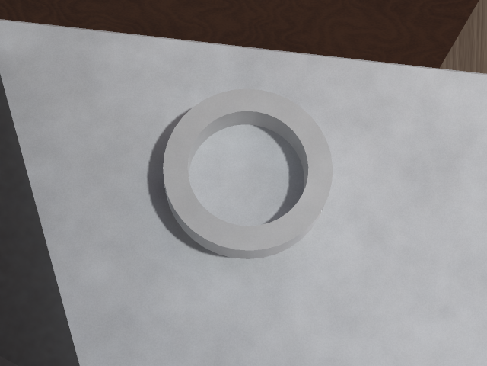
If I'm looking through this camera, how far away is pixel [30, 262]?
0.467 meters

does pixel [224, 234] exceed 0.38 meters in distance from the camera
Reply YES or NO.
YES

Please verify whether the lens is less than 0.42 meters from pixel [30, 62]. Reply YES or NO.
NO

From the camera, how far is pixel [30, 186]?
0.584 meters

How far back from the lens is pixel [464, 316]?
0.575 meters

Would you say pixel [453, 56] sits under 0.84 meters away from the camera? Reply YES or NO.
NO

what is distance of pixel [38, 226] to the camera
0.560 meters

